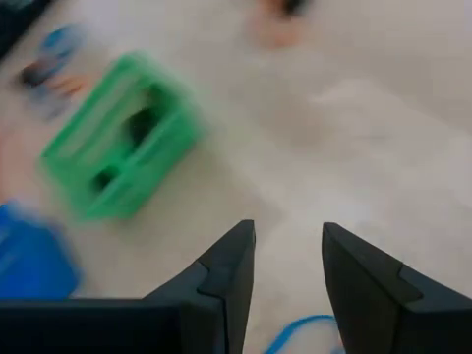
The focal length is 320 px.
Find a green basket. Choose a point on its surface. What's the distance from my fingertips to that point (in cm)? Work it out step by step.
Where the fingertips would meet: at (291, 233), depth ~ 10.9 cm
Green basket: at (109, 157), depth ~ 36.9 cm
Ahead = object depth - fingertip depth = 36.9 - 10.9 = 26.0 cm
Right of the fingertips ~ -18.6 cm
Down from the fingertips ~ -4.4 cm
Straight-line distance = sqrt(ahead**2 + right**2 + down**2) = sqrt(26.0**2 + (-18.6)**2 + (-4.4)**2) = 32.3 cm
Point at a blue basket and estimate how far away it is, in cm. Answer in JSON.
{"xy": [11, 264], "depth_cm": 36.6}
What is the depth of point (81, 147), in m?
0.350
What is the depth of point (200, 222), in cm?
30.4
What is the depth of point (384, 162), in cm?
25.9
